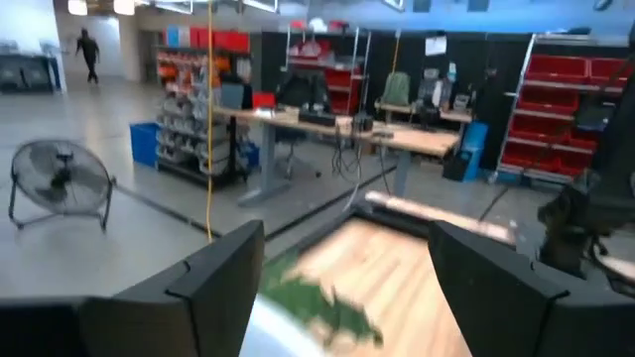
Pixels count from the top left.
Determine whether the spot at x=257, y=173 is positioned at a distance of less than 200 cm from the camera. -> no
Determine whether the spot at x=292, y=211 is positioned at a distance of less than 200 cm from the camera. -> no
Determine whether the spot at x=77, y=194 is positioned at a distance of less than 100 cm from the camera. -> no
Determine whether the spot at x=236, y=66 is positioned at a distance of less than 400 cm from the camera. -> yes
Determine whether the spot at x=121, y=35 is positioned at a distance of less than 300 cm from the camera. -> no
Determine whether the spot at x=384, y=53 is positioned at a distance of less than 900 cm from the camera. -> yes
